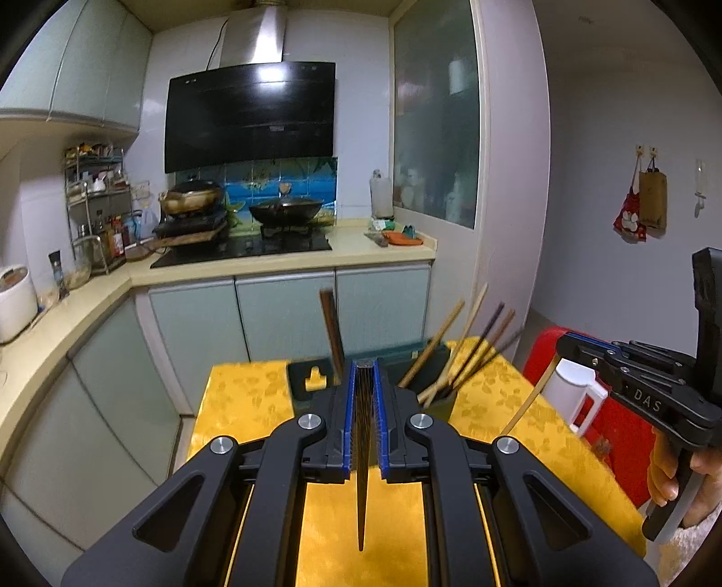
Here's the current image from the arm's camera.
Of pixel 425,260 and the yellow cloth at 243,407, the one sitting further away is pixel 425,260.
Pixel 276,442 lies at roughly 6.8 centimetres from the camera.
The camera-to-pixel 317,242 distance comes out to 113.7 centimetres.
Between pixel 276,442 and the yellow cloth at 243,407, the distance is 45.6 centimetres.
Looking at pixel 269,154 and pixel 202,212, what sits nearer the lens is pixel 202,212.
